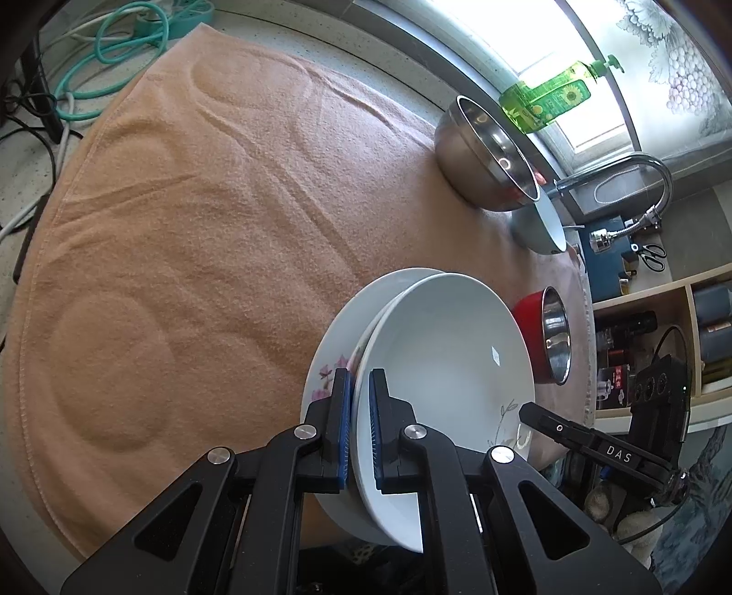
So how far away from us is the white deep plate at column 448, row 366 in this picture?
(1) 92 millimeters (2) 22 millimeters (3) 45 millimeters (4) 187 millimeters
(4)
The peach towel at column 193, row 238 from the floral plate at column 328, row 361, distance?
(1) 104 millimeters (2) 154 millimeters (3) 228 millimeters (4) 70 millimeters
(1)
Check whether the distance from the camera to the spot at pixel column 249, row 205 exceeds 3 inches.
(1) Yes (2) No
(1)
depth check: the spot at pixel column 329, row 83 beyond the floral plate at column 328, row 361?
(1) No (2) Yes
(2)
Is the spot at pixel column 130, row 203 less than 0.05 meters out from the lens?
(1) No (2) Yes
(1)
